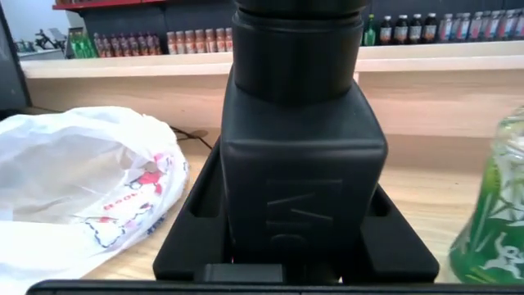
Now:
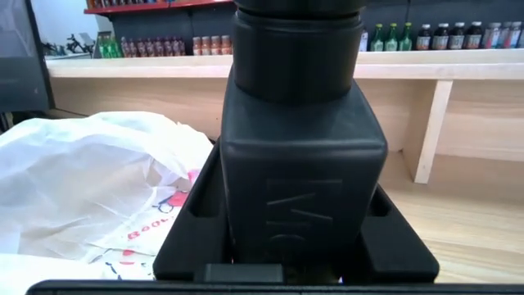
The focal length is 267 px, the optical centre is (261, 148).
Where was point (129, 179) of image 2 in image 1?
[104, 164]
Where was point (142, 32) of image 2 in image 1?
[114, 27]
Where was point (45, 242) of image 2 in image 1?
[34, 217]
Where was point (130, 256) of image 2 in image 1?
[106, 221]
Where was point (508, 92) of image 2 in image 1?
[411, 80]
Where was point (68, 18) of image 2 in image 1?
[36, 15]
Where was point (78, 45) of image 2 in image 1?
[48, 41]
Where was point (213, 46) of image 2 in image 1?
[187, 40]
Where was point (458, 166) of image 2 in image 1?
hidden
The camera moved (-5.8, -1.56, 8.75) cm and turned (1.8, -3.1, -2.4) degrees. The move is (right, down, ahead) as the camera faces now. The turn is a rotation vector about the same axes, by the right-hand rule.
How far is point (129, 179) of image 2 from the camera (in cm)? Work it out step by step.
In image 1: (104, 164)
Lens distortion: small
Without the rotation = (104, 164) rotated by (-1.8, 3.1, 2.4) degrees = (122, 166)
Shift in y = 166 − 179 = -13 px
Pixels from centre = 166 − 148 = 18 px
Depth = (focal length × move down − pixels from centre × move ahead) ÷ shift = (267 × (-1.56) − 18 × 8.75) ÷ (-13) = (-416.52 − 157.5) ÷ (-13) = -574.02 ÷ (-13) = 44.2 cm
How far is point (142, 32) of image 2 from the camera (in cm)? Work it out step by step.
In image 1: (114, 27)
Lens distortion: small
Without the rotation = (114, 27) rotated by (-1.8, 3.1, 2.4) degrees = (139, 35)
Shift in x = 139 − 142 = -3 px, too small to triangulate
Depth by eye ≈ 205.4 cm
